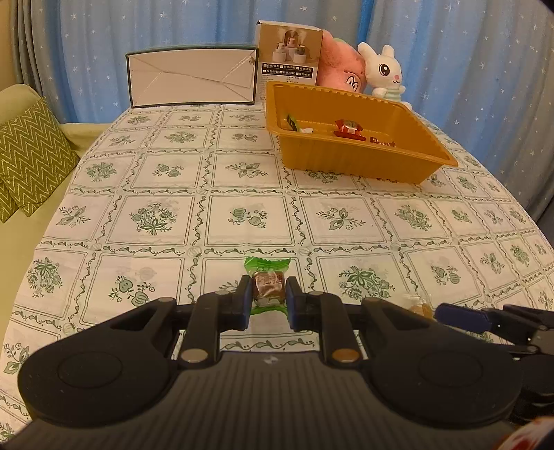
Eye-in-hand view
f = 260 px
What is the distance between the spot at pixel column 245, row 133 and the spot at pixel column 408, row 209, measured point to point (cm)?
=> 26.9 cm
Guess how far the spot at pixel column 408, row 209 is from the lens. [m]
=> 0.301 m
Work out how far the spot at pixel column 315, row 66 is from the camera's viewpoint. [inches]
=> 19.3 in
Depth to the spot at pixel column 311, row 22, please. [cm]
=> 62.5 cm
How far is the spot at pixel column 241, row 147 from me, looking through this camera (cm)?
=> 36.4 cm
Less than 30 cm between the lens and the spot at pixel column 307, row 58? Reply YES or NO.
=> NO
